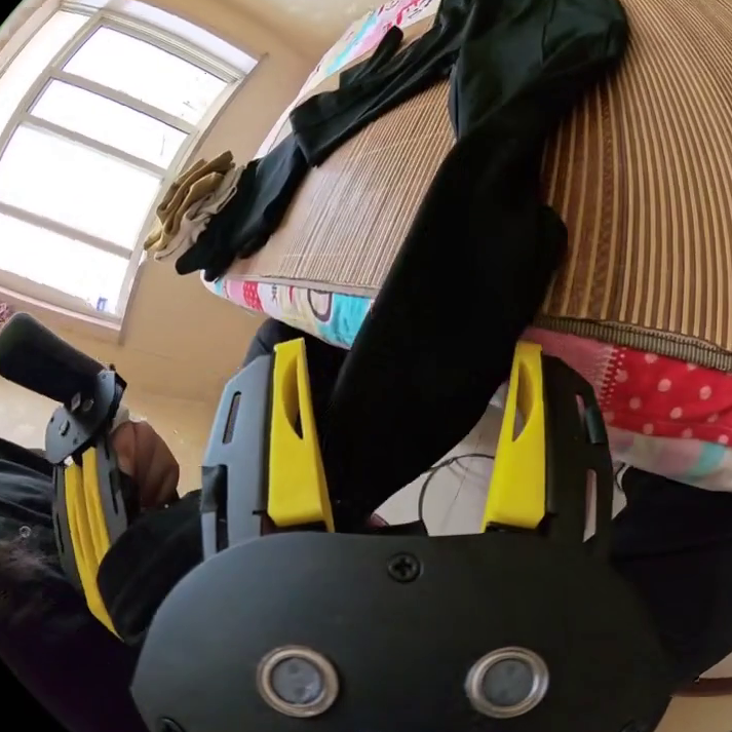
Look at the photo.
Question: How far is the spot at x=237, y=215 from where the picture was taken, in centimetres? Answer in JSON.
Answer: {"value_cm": 68.9}

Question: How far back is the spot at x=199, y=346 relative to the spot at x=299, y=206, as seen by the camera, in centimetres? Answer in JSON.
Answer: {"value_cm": 108.8}

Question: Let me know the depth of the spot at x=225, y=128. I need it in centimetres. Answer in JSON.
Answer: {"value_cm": 124.1}

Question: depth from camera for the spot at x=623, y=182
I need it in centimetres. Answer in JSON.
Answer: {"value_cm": 13.6}

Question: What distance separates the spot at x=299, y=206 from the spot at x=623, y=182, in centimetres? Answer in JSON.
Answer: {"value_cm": 54.1}

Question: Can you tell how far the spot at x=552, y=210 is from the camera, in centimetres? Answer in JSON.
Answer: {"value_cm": 16.9}

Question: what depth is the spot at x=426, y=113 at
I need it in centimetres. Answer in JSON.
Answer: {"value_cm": 32.8}

